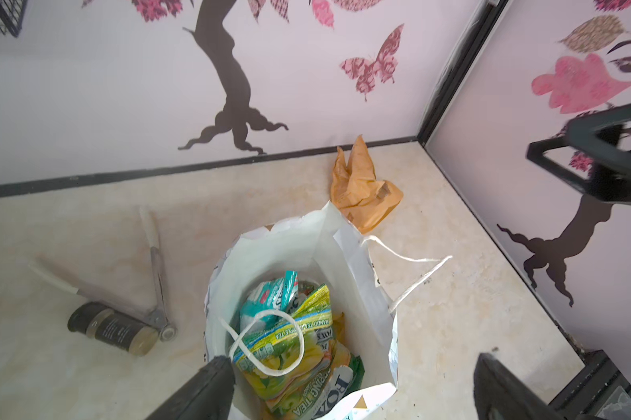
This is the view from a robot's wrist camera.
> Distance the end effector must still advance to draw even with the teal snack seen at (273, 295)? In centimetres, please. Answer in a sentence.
The approach depth from the fingertips to the teal snack seen at (273, 295) is about 22 centimetres.
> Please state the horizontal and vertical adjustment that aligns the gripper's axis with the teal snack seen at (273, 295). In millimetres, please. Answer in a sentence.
The in-plane displacement from the gripper axis to the teal snack seen at (273, 295) amounts to 102 millimetres to the left and 161 millimetres down.
